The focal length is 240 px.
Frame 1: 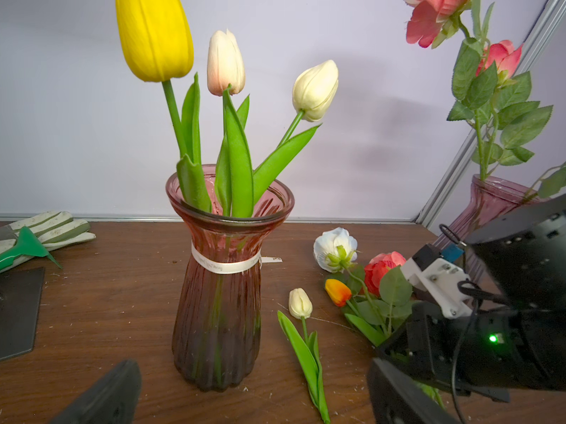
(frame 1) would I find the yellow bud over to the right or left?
left

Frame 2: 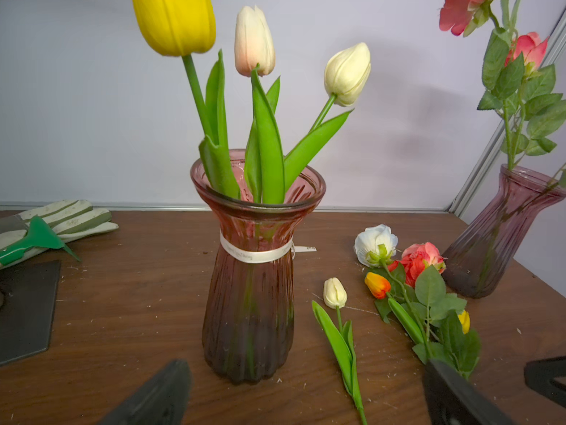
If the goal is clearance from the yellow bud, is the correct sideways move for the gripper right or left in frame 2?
right

